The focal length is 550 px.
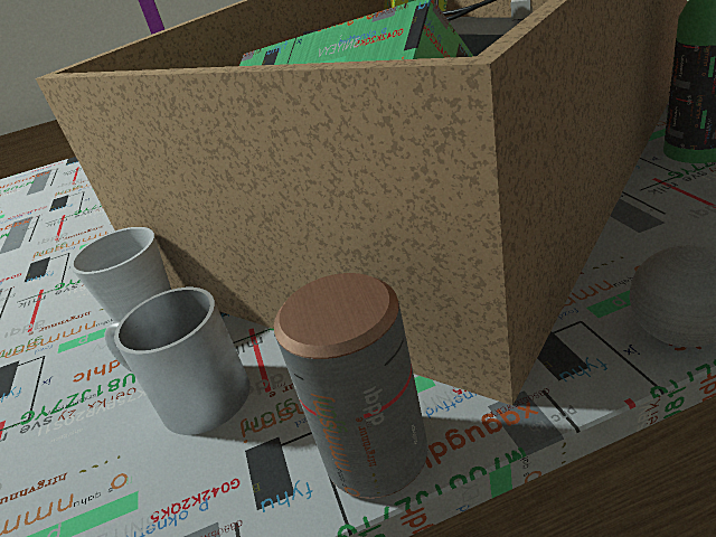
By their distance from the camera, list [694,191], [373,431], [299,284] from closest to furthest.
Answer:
[373,431] < [299,284] < [694,191]

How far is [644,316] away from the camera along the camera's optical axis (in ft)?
1.169

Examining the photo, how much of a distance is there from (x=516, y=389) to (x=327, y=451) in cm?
13.3

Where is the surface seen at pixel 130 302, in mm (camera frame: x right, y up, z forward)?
(-193, -29, 466)

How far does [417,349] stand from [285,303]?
0.410 feet

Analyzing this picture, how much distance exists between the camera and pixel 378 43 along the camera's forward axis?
1.063 feet

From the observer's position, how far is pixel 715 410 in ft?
3.628

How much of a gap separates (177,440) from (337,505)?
0.448ft

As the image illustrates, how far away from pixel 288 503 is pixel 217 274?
0.703ft

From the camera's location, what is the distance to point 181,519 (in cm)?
33.9

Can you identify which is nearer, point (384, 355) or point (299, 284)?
point (384, 355)

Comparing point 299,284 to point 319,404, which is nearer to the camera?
point 319,404

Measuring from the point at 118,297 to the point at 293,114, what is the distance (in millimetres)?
243

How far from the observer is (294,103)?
314 mm

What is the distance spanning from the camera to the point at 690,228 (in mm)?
474

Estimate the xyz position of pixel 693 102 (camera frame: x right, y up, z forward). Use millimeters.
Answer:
(324, 160, 531)

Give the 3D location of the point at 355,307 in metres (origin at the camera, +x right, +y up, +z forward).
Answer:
(-0.001, -0.020, 0.278)

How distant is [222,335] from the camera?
1.261 ft

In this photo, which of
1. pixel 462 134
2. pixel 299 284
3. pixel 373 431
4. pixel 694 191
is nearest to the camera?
pixel 462 134

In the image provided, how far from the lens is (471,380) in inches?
14.50

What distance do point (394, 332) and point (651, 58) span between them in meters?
0.459

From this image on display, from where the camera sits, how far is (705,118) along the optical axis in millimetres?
533

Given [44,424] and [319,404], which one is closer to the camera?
[319,404]
